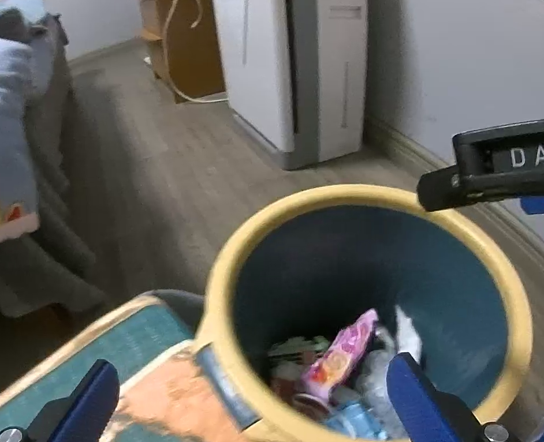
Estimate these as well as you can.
**Question:** Is the purple snack wrapper at <340, 356> less than 800 mm from the camera? True or false?
**Answer:** true

**Question:** Estimate the true distance between the purple snack wrapper at <340, 356> and pixel <11, 146>. Use millimetres. Reply in plain English.
**Answer:** That's roughly 413 mm.

**Question:** depth check: pixel <169, 174> vs pixel <452, 82>, which is farther
Reply in plain English.
**Answer:** Pixel <169, 174> is the farther one.

**Question:** What's the camera depth reading for pixel <75, 305> (millimetres)? Reply in plain English.
**Answer:** It's about 508 mm away.

**Question:** I'm trying to tell which is farther from the camera, pixel <11, 146> or pixel <397, 64>. Reply in plain English.
**Answer:** Pixel <397, 64>, by depth.

**Question:** Pixel <475, 347> is it farther from camera than pixel <21, 35>? True or false?
**Answer:** false

